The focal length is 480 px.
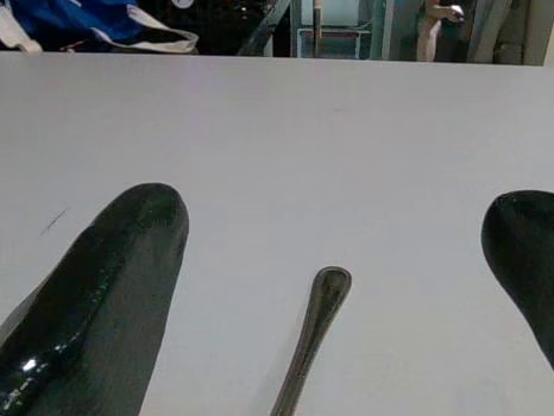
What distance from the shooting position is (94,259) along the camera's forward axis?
0.238 feet

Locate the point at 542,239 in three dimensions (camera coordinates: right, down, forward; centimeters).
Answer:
(4.8, 0.6, 8.4)

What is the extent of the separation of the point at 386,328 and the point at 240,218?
13.0cm

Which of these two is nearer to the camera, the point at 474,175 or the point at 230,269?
the point at 230,269

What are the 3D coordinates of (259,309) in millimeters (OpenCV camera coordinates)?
(-9, 52, 254)

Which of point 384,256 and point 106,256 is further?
point 384,256

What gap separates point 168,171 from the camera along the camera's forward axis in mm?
389

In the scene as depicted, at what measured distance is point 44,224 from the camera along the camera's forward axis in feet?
1.07

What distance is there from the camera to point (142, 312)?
0.08 m

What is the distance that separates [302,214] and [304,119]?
0.604 feet

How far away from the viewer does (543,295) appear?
3.36 inches

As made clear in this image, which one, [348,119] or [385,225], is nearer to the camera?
[385,225]

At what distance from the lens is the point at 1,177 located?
0.39 m

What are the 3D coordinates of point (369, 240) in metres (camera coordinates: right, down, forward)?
(0.058, 0.020, 0.303)

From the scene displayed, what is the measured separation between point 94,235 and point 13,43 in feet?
2.82

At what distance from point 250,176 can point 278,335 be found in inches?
6.62

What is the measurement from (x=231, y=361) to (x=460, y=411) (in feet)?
0.33

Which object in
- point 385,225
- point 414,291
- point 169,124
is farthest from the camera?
point 169,124

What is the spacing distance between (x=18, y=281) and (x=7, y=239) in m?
0.05

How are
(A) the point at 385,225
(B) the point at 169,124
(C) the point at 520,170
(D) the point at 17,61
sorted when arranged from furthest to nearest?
(D) the point at 17,61 → (B) the point at 169,124 → (C) the point at 520,170 → (A) the point at 385,225

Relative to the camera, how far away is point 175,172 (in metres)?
0.39

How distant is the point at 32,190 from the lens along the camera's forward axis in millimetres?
365

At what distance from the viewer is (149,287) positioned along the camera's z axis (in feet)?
0.28
